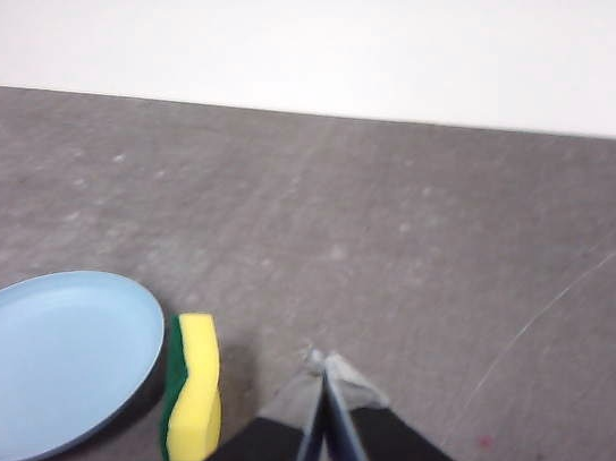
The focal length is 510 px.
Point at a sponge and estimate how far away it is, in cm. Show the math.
Position in the image: (193, 389)
Endpoints: (165, 389), (220, 389)
Apparent size = 220 − 165 = 55 px
Physical size ≈ 3.6 cm
Depth = focal length × physical size / apparent size = 510 × 3.6 / 55 = 33.4 cm
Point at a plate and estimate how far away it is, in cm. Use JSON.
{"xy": [50, 363], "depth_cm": 43.1}
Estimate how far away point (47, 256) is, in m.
0.546
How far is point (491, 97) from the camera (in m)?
0.731
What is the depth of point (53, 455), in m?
0.369
